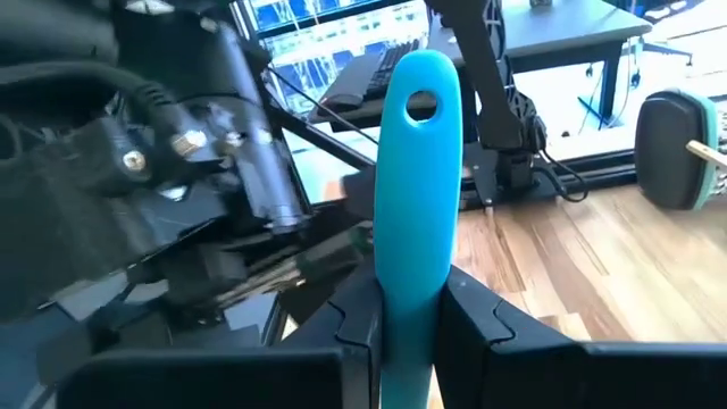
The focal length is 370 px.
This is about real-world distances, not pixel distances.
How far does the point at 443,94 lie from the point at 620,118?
9.438 ft

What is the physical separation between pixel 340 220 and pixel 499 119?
42.3cm

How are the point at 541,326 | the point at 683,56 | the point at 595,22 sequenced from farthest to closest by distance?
the point at 683,56 → the point at 595,22 → the point at 541,326

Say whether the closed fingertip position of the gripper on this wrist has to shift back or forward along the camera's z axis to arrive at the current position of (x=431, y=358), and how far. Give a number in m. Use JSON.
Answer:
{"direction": "back", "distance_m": 0.020}

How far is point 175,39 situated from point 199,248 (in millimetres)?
93

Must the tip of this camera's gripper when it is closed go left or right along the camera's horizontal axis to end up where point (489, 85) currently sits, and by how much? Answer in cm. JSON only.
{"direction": "right", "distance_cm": 14.1}

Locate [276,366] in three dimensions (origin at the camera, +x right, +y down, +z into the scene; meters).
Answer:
(-0.009, 0.015, 0.035)

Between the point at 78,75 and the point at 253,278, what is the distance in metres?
0.10

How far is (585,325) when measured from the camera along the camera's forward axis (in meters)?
0.40

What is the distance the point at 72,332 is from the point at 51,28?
118mm

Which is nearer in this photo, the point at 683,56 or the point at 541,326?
the point at 541,326

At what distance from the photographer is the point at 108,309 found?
0.15m

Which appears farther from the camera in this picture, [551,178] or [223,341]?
[551,178]

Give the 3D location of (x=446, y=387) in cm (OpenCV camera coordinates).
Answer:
(1.7, 4.0, 8.0)

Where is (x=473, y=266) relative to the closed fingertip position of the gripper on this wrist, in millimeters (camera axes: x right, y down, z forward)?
(134, 66, 404)

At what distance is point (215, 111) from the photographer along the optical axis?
0.506ft

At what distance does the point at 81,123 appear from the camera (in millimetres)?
138

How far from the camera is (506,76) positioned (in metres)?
0.46

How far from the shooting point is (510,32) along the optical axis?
3.016 ft

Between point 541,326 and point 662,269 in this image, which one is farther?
point 662,269

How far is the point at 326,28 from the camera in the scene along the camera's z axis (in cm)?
331.1

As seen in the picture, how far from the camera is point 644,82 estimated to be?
8.767 feet

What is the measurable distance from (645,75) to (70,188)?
11.669 ft

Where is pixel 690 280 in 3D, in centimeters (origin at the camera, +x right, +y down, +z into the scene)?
(36.9, 8.6, 41.9)

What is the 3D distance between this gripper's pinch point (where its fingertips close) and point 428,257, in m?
0.03

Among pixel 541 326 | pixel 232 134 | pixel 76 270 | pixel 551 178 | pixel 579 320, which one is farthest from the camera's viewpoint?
pixel 551 178

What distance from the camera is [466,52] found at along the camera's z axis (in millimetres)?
430
